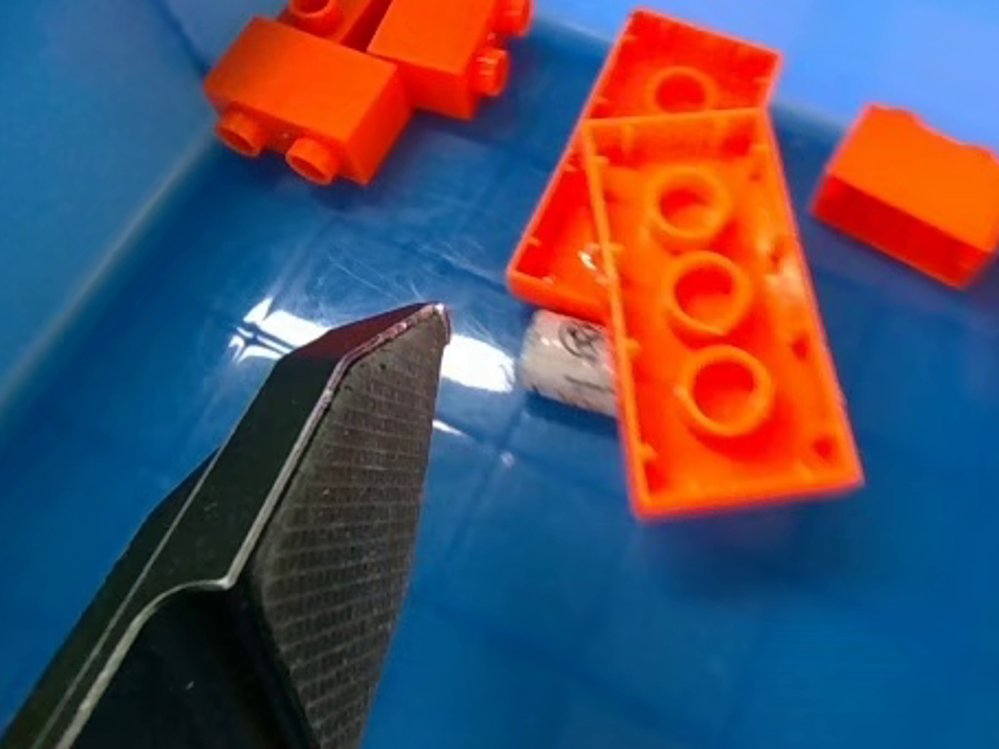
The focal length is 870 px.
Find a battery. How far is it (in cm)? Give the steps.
Position in the image: (571, 361)
Endpoints: (561, 403), (586, 323)
Size in the image = sqrt((586 - 561)**2 + (403 - 323)**2) = 84 px
Actual size ~ 1.4 cm
Distance from the camera = focal length * actual size / size in the image = 870 * 1.4 / 84 = 14.5 cm
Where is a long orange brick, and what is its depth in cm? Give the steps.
Position in the image: (712, 310)
Endpoints: (610, 322), (812, 294)
Size in the image = sqrt((812 - 610)**2 + (322 - 294)**2) = 204 px
Actual size ~ 3.0 cm
Distance from the camera = focal length * actual size / size in the image = 870 * 3.0 / 204 = 12.8 cm
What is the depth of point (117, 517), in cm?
13.9
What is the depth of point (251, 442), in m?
0.069
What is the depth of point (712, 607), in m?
0.135
